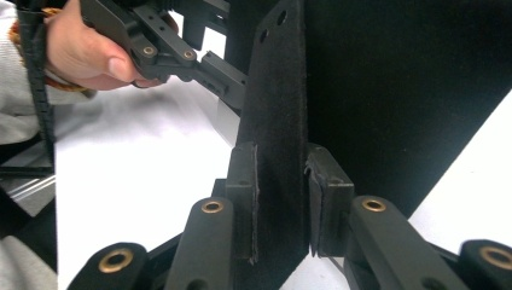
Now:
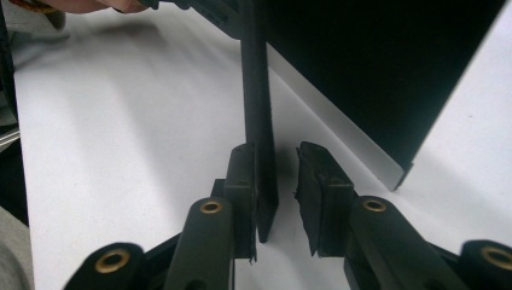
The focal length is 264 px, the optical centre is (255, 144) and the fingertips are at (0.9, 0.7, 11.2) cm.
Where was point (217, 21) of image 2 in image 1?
[218, 90]
